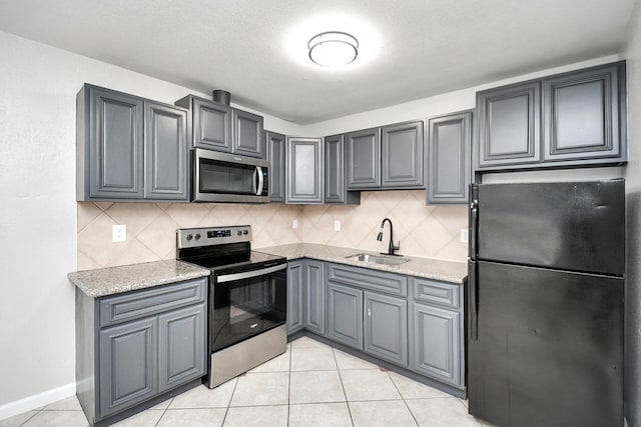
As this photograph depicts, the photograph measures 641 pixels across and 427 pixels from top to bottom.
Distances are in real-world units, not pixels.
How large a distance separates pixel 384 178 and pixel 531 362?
1715mm

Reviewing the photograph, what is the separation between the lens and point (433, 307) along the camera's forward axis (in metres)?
2.23

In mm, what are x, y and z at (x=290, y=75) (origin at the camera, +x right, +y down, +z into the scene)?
(-232, -1087, 2385)

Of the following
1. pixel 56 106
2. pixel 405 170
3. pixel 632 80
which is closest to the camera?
pixel 632 80

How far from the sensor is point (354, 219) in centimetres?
340

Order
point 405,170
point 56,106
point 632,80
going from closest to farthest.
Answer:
point 632,80 < point 56,106 < point 405,170

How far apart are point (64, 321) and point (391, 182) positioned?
8.88 ft

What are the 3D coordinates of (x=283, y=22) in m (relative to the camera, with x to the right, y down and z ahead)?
(-0.20, -1.07, 1.70)

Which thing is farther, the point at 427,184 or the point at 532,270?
the point at 427,184

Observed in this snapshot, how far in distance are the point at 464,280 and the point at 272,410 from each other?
157 cm

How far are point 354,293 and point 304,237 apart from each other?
1.35 meters

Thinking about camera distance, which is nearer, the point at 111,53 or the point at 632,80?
the point at 632,80

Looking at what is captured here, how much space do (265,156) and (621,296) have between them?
269cm

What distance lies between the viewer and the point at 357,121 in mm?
3385

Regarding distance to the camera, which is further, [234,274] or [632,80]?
[234,274]

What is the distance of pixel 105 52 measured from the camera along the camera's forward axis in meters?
2.07

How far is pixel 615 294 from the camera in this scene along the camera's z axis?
1.53 meters

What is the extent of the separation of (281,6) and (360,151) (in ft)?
5.28

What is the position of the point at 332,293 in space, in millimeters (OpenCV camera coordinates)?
(109, 755, 2857)

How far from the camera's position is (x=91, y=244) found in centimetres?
218

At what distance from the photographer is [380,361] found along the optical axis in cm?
259

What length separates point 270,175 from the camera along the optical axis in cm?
301

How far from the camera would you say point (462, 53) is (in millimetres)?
2031
